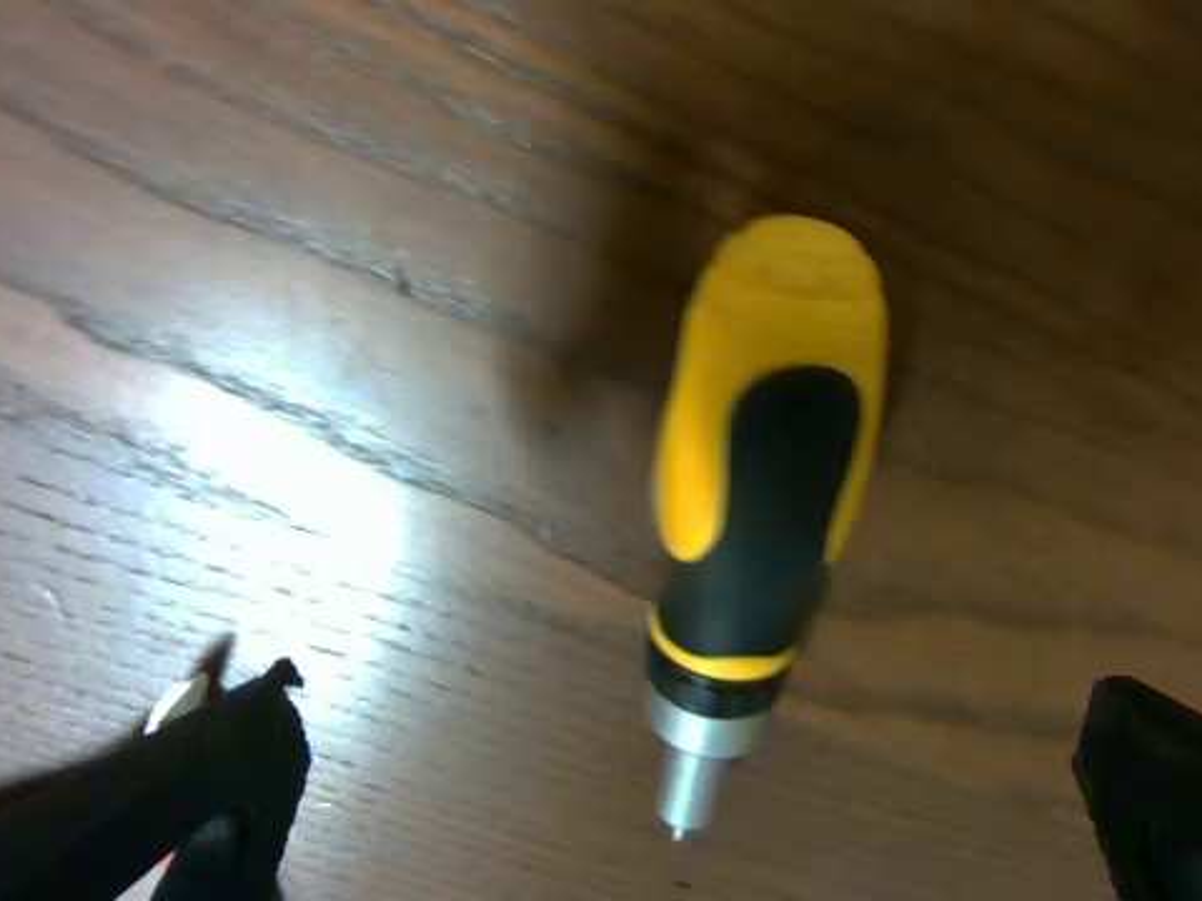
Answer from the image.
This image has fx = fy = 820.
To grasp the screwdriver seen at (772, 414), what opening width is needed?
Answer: about 0.026 meters
